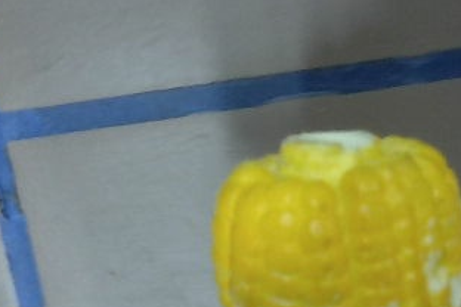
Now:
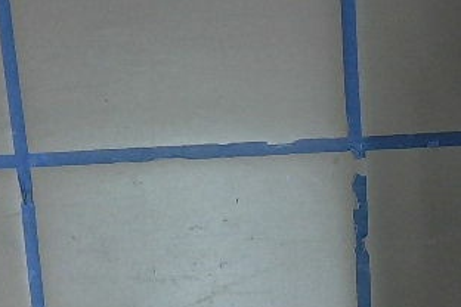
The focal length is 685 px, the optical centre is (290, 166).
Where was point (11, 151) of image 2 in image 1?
out of view
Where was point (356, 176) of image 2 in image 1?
out of view
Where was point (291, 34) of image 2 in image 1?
out of view
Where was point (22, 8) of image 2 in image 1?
out of view
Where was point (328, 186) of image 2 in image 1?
out of view
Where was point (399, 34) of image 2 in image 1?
out of view
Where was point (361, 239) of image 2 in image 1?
out of view
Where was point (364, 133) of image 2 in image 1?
out of view
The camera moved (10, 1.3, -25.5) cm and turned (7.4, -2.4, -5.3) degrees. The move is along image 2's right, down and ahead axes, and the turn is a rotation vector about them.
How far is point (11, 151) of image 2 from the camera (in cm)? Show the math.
Match in image 1: out of view, so can't triangulate
Depth by eye ≈ 49.1 cm
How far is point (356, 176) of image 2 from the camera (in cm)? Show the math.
Match in image 1: out of view, so can't triangulate
Depth by eye ≈ 48.2 cm
